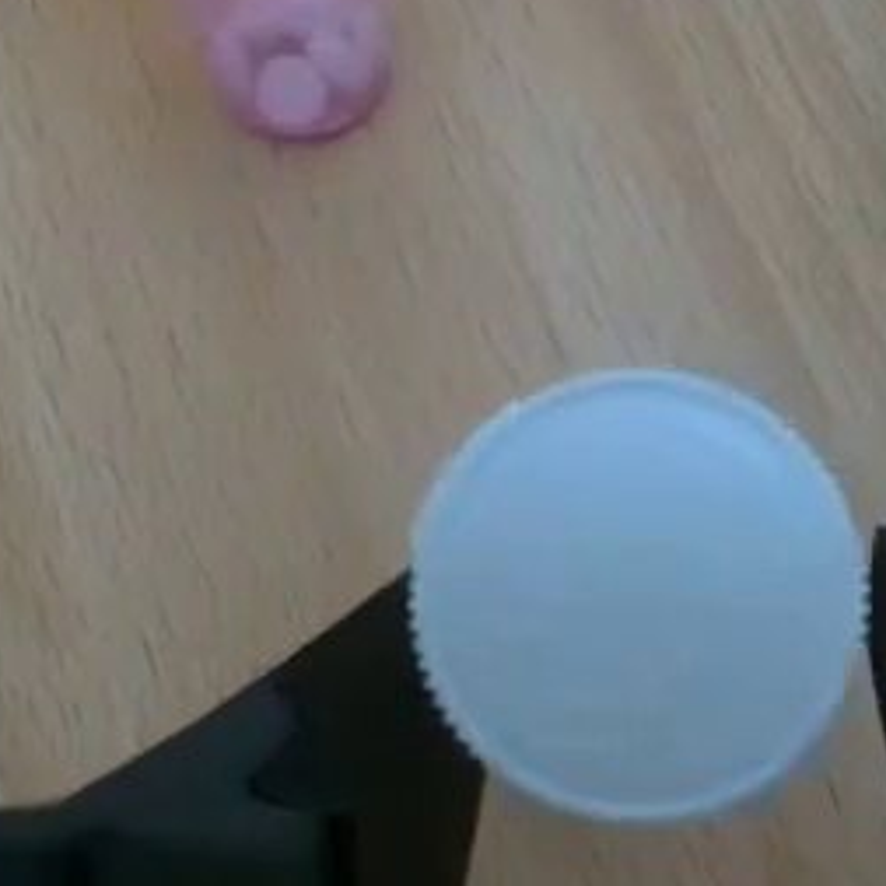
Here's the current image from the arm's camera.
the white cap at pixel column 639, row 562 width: 2.6 cm
